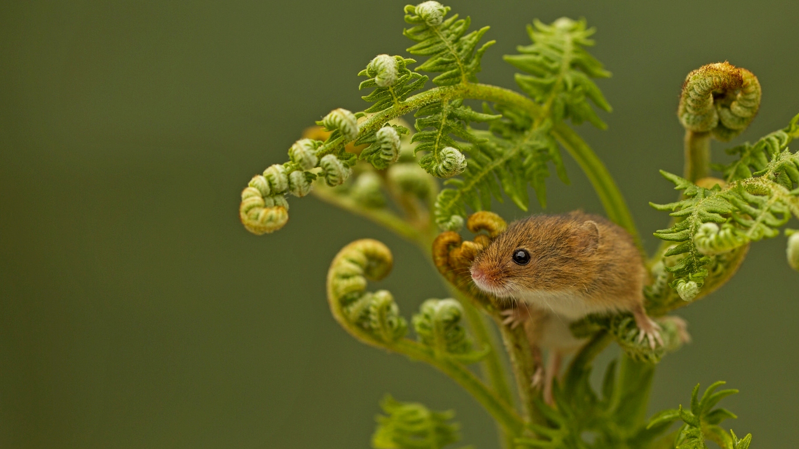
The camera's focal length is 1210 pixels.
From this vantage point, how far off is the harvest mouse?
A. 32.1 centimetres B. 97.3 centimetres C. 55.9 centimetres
A

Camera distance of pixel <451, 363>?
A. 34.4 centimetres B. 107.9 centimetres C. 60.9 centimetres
A

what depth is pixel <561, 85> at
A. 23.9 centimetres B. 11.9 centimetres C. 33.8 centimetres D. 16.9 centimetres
C

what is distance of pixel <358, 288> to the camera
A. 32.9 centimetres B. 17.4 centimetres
A

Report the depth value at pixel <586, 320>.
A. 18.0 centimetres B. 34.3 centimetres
B

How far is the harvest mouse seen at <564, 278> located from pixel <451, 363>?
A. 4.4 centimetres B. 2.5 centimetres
A

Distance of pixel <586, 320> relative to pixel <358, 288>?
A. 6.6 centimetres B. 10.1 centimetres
A

